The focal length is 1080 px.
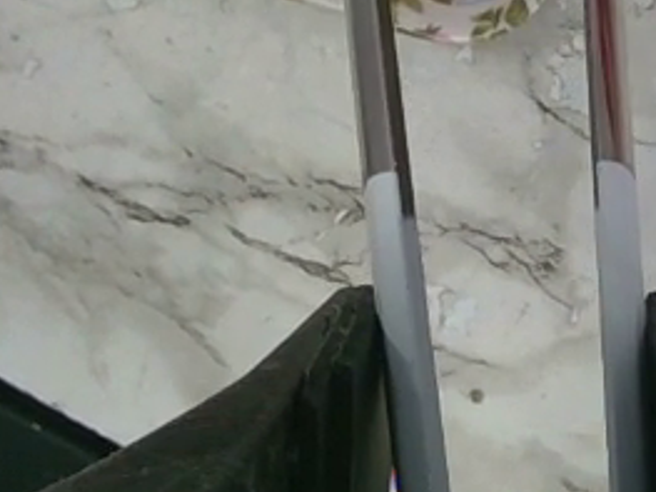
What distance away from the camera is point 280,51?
0.887ft

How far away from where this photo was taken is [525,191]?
0.266 metres

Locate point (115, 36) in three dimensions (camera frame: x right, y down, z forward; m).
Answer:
(-0.050, -0.052, 0.280)

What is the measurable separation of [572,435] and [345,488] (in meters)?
0.190

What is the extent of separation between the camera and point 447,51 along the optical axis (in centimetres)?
25.9

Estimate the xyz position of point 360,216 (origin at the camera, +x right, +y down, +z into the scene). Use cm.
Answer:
(0.9, -0.8, 28.1)

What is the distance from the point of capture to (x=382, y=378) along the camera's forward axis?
132 millimetres

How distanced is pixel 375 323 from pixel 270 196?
155 mm

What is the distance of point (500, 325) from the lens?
281 millimetres

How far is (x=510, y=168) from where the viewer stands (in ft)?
0.871

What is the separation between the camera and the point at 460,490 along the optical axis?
302 millimetres

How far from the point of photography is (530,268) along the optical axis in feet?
0.898

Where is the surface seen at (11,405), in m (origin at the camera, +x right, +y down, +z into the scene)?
(-0.086, 0.044, 0.331)

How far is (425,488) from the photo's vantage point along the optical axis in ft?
0.437
